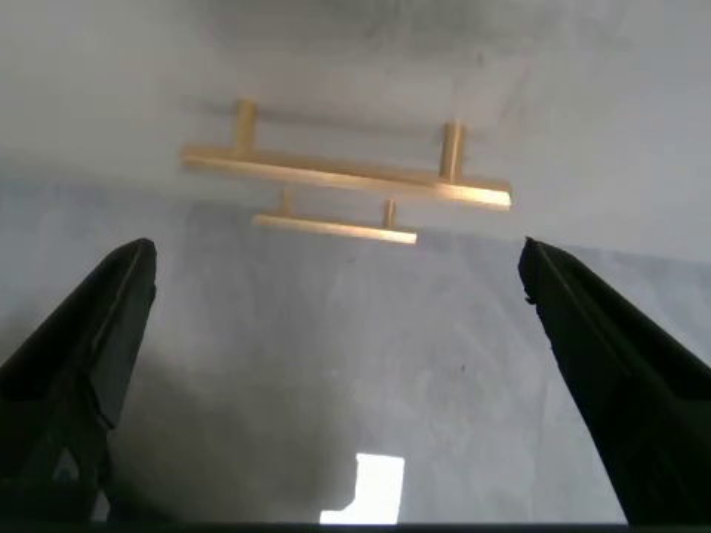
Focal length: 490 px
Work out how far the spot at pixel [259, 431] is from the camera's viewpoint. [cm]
Around 62.7 cm.
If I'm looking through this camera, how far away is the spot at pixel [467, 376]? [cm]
The spot at pixel [467, 376] sits about 63.5 cm away.
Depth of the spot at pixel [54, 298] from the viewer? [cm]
It's 63.4 cm away.
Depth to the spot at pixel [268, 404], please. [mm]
About 628 mm from the camera.
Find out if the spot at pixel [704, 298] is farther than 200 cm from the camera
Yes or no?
no
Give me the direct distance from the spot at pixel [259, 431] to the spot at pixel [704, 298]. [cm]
Just about 59.6 cm.
